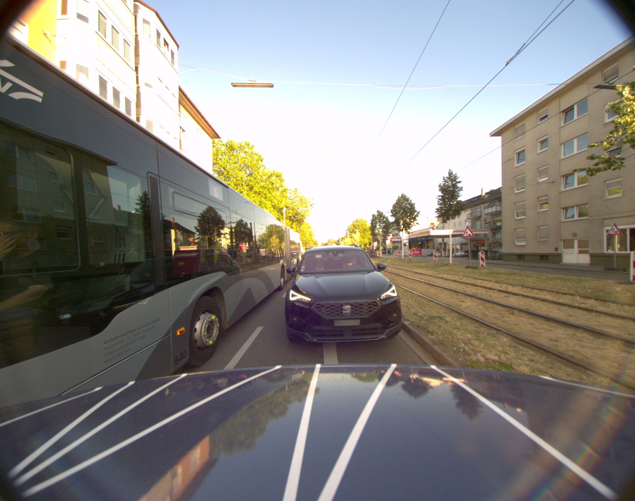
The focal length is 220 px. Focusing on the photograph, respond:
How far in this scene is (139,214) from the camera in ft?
6.80

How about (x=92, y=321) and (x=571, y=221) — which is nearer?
(x=92, y=321)

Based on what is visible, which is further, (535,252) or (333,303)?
(535,252)

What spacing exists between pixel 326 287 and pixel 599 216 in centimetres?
2417

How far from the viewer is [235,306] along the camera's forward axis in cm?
417

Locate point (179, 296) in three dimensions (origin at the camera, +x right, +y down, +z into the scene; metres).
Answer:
(-1.61, 0.50, 2.58)

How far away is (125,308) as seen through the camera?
73.7 inches

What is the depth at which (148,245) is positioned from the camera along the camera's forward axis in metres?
2.12

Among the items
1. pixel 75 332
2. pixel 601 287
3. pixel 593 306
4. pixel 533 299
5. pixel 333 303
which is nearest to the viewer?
pixel 75 332

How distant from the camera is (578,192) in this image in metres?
17.7

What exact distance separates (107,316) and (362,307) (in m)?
2.58

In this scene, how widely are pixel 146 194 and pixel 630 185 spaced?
84.3ft

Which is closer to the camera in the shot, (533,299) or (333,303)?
(333,303)

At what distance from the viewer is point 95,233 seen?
174cm

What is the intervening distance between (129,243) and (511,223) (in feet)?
102

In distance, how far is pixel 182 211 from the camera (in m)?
2.72

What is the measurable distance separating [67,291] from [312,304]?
2.39 meters

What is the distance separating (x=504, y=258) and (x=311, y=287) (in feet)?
96.0

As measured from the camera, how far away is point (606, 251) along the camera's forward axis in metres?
16.1

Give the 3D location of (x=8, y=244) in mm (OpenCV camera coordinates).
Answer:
(-1774, -49, 1276)

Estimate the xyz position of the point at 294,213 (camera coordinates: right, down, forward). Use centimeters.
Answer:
(-527, -869, 4860)

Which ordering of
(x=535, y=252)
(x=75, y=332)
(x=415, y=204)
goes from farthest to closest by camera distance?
(x=415, y=204)
(x=535, y=252)
(x=75, y=332)

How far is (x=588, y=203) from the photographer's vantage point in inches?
667
